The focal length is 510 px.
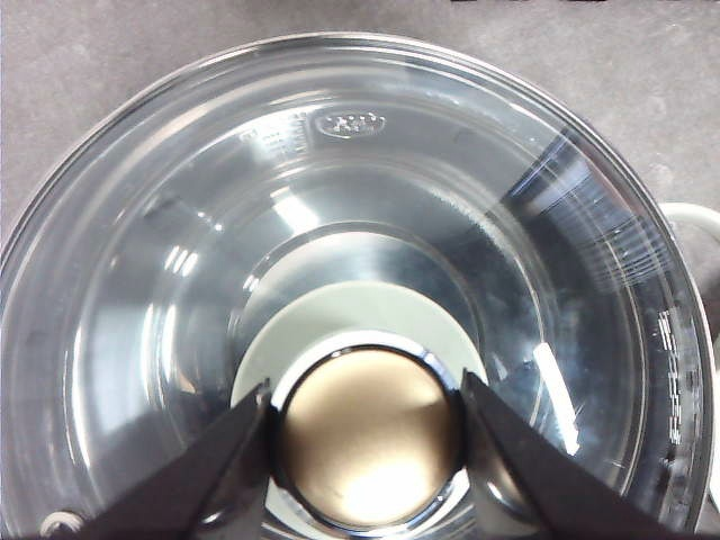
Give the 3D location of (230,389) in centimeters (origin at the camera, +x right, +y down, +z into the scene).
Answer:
(-6.1, 5.1, 21.5)

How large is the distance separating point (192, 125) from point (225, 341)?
0.294 ft

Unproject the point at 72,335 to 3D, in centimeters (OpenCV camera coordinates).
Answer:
(-10.4, 2.3, 17.7)

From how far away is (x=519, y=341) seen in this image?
0.746 feet

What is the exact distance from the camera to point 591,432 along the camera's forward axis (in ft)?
0.67

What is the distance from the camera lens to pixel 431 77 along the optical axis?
17.3 cm

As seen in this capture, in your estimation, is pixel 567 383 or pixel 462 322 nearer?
pixel 567 383

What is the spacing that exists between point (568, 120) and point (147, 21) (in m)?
0.27

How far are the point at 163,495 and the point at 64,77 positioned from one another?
1.056 ft

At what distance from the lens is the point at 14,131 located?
0.31 metres

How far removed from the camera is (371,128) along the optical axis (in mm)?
187

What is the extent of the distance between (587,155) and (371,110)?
0.248ft

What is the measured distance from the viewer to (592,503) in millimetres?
68

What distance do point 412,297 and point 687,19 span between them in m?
0.29

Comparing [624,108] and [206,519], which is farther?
[624,108]

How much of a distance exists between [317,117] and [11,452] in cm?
14.9

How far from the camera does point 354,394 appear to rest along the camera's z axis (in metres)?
0.10

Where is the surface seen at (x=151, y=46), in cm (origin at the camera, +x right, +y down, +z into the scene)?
(-13.5, -13.5, 31.1)

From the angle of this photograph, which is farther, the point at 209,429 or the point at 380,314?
the point at 380,314

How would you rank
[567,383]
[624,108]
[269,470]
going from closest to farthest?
[269,470]
[567,383]
[624,108]

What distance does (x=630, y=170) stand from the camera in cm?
17.1

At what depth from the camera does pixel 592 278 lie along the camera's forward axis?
0.20 m

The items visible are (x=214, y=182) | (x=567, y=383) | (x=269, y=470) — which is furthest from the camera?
(x=567, y=383)
